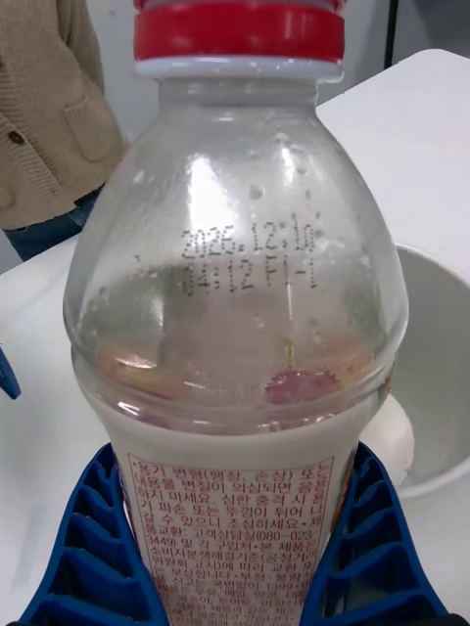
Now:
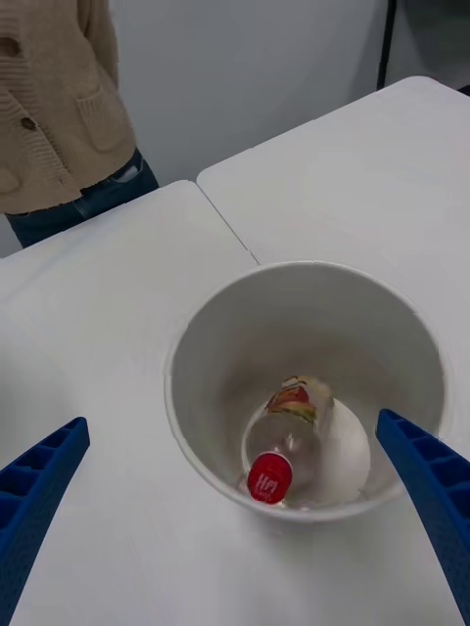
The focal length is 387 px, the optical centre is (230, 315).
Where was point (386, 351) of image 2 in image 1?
[429, 323]
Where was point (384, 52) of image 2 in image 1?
[390, 31]
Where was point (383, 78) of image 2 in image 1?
[390, 58]
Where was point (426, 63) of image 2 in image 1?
[434, 38]
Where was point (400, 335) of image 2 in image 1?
[446, 305]
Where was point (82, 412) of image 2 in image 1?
hidden
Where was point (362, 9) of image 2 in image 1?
out of view
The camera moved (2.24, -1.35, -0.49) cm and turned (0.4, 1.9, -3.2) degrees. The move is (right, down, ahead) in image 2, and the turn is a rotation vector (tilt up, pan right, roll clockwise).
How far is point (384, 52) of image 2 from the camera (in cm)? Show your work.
In image 1: (390, 31)
Lens distortion: too large to triangulate
Estimated depth: about 166.6 cm
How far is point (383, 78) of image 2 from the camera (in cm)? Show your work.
In image 1: (390, 58)
Lens distortion: too large to triangulate
Estimated depth: about 174.7 cm
